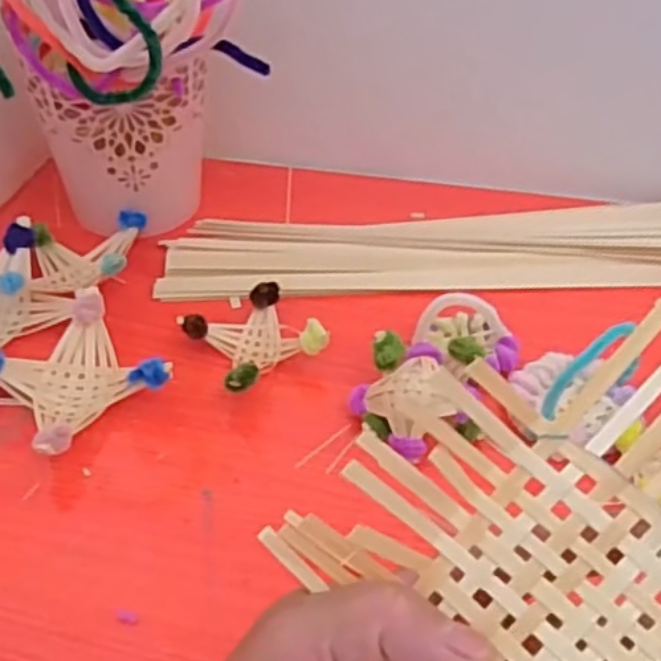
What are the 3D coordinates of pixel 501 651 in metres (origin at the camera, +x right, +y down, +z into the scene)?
(0.047, 0.088, 0.222)

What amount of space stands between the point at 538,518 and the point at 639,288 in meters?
0.343

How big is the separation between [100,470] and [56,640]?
96 millimetres

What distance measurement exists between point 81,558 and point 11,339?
0.545 feet

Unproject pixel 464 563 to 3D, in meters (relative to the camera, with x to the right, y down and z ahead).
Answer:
(0.038, 0.067, 0.231)

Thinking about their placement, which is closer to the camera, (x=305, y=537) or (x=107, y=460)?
(x=305, y=537)

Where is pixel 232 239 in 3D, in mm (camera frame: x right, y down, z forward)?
(-66, -61, 543)

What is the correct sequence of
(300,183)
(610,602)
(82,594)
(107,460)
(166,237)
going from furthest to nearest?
(300,183)
(166,237)
(107,460)
(82,594)
(610,602)

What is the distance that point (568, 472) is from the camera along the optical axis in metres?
0.230

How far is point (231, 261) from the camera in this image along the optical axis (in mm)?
531

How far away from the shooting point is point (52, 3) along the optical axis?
0.437 m

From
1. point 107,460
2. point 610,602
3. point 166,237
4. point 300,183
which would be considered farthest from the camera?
point 300,183

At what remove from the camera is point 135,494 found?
40.1cm

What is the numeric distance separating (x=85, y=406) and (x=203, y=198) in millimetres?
206

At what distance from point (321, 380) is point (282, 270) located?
0.094 metres

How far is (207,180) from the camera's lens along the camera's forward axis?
0.603 metres

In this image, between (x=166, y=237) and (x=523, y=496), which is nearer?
(x=523, y=496)

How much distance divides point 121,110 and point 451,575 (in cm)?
36.0

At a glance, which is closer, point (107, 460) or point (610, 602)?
point (610, 602)

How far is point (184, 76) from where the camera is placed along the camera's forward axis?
496mm

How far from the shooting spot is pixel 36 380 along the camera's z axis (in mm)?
438

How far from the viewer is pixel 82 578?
36.3 centimetres

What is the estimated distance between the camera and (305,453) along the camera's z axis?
0.430 metres
